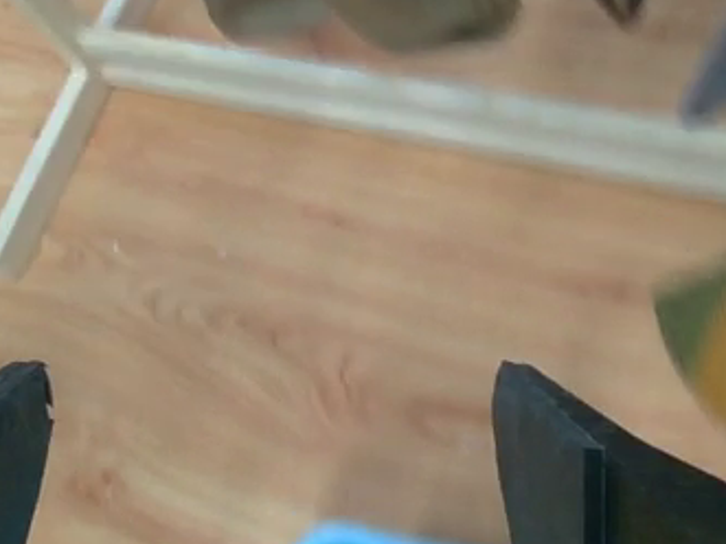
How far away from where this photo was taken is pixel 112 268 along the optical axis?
509 millimetres

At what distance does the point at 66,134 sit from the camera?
53.1cm

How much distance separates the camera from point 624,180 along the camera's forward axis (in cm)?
46.4

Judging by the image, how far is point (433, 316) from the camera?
1.504 feet

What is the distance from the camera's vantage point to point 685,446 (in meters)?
0.41

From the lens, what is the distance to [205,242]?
1.650 ft

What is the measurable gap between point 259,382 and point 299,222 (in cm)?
8.8

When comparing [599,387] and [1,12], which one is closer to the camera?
[599,387]

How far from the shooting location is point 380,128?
493mm

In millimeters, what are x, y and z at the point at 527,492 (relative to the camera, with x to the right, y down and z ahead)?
(22, 30, 128)

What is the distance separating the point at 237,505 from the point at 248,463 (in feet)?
0.07

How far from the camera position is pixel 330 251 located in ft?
1.59

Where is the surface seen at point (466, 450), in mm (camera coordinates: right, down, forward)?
(46, 81, 430)

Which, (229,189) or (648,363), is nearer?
(648,363)

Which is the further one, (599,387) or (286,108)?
(286,108)

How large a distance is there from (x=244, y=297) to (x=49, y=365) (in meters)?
0.11

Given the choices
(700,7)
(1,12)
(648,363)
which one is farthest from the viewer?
(1,12)

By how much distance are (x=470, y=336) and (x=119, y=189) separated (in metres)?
0.22

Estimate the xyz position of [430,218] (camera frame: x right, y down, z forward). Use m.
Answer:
(0.033, -0.027, 0.478)

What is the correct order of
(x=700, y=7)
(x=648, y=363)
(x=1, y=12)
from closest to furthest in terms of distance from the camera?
(x=648, y=363)
(x=700, y=7)
(x=1, y=12)

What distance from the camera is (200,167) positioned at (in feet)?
1.71

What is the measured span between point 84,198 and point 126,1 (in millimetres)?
124

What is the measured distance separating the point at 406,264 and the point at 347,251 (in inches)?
1.26
